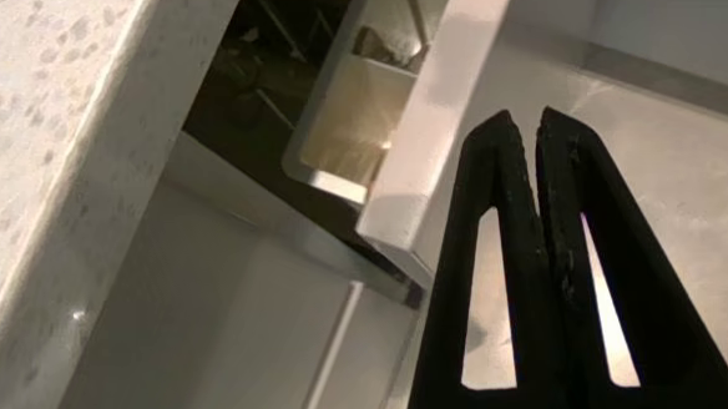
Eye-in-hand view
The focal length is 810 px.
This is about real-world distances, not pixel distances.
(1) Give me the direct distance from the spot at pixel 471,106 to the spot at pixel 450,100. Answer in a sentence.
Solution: The 3D distance between the spot at pixel 471,106 and the spot at pixel 450,100 comes to 0.8 centimeters.
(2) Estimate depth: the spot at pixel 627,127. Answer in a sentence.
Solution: From where the picture was taken, the spot at pixel 627,127 is about 98.2 centimeters away.
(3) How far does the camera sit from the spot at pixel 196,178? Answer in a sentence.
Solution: From where the picture was taken, the spot at pixel 196,178 is about 34.8 centimeters away.
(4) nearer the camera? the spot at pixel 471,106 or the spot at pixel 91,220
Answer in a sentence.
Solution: Comparing the spot at pixel 471,106 with the spot at pixel 91,220, the nearer to the camera is the spot at pixel 91,220.
